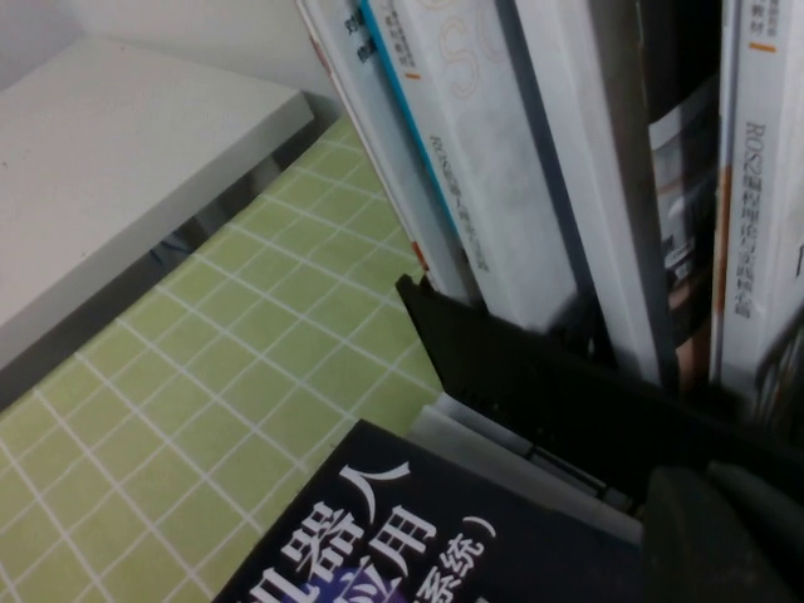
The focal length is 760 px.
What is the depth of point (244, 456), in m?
0.47
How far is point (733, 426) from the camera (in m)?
0.25
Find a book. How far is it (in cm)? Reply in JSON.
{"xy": [344, 44], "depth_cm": 25.6}
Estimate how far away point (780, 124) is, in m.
0.20
